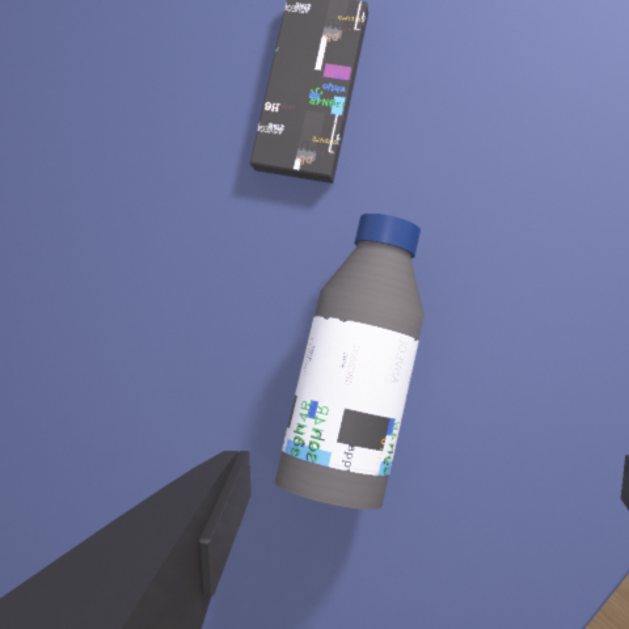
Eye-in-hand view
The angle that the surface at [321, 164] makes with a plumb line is 90 degrees.
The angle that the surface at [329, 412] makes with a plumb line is 79 degrees.
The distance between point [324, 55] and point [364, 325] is 155 mm.
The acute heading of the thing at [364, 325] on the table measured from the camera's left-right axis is 76 degrees.
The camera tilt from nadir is 12 degrees.
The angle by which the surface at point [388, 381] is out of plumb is 48 degrees.
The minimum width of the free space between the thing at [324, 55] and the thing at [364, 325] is 33 mm.
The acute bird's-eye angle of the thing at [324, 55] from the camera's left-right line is 78 degrees.
